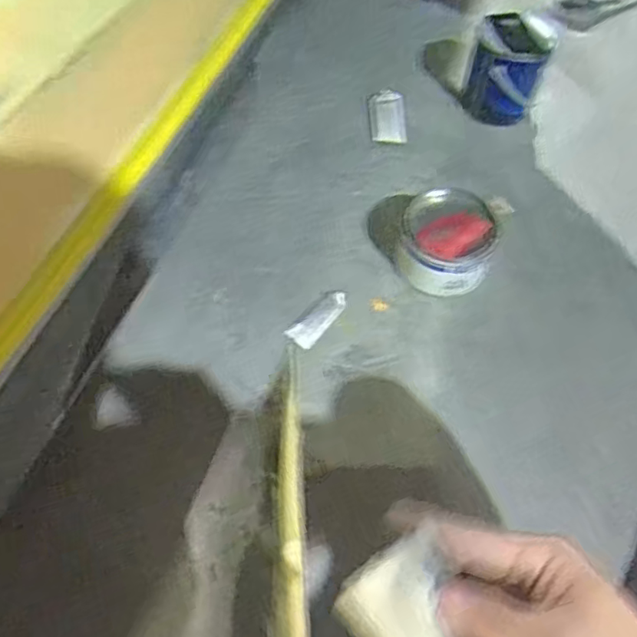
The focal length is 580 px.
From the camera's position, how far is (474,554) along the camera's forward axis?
0.29 m

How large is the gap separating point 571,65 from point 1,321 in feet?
4.88

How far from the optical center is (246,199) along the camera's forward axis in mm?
1028

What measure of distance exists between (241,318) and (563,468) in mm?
537

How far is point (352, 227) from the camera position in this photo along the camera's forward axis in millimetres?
973

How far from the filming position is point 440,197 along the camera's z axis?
2.891 ft

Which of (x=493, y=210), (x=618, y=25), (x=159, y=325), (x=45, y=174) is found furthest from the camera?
(x=618, y=25)

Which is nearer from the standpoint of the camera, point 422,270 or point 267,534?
point 267,534

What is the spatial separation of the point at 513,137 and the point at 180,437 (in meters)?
0.77

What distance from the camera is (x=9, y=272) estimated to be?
1.041ft

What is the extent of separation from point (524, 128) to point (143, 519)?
34.94 inches

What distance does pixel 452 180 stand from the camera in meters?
1.01

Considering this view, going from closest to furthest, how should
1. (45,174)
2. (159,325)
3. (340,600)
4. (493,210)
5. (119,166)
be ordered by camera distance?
(340,600) → (45,174) → (119,166) → (159,325) → (493,210)

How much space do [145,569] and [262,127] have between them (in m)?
0.79

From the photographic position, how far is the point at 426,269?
35.80 inches

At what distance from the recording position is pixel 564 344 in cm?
87.7

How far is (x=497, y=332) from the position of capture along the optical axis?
936mm

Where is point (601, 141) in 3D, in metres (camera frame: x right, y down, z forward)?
(0.618, -0.386, 1.271)

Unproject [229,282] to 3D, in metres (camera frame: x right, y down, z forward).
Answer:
(-0.153, -0.061, 0.993)

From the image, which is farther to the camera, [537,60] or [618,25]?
[618,25]

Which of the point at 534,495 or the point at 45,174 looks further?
the point at 534,495

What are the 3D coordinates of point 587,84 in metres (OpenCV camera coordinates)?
(0.643, -0.558, 1.390)

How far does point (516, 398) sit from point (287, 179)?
0.54 m
